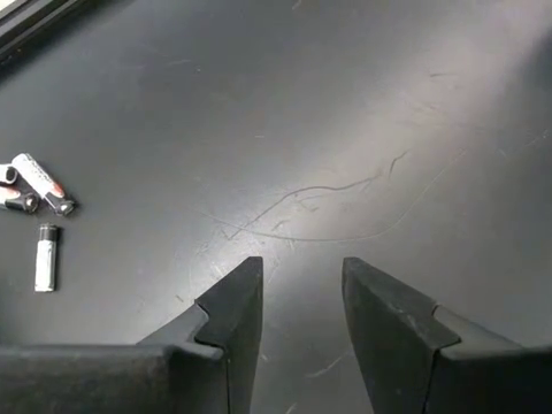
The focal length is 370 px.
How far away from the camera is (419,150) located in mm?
278

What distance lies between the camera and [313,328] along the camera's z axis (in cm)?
24.3

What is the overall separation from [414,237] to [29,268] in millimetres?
268

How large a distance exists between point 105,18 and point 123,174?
5.71 inches

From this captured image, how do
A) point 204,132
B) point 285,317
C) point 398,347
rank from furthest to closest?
point 204,132, point 285,317, point 398,347

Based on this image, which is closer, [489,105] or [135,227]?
[135,227]

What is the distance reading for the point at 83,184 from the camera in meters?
0.270

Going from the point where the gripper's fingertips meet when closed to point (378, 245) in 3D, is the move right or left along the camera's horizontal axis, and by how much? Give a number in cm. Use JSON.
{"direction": "right", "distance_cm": 6.3}

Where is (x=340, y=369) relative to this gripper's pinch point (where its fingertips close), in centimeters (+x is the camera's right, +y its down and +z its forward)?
(3.3, 8.3, 12.6)

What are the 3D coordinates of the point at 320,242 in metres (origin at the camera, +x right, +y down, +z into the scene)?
(0.030, 0.024, 0.259)

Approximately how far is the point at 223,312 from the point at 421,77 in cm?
28.6

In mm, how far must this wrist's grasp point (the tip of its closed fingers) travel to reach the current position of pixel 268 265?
146

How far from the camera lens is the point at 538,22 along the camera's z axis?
313 millimetres

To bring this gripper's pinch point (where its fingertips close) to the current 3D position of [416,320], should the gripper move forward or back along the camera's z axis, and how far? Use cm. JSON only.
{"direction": "back", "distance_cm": 4.2}

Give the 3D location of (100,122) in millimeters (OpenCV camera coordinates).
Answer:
(-136, -65, 284)

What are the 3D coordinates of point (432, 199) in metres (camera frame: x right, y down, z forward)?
(0.112, -0.005, 0.268)

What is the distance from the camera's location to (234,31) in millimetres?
309

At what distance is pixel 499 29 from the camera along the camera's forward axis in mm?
311

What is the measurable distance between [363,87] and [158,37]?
6.85 inches

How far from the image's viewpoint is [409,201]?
26.7 cm

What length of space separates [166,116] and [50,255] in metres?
0.130

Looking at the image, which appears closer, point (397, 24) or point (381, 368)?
point (381, 368)

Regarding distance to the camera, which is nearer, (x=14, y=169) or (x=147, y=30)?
(x=14, y=169)

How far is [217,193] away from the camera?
26.8cm

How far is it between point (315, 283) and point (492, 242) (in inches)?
5.00

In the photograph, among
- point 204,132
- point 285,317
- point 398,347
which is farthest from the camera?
point 204,132

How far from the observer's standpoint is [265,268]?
0.831 ft
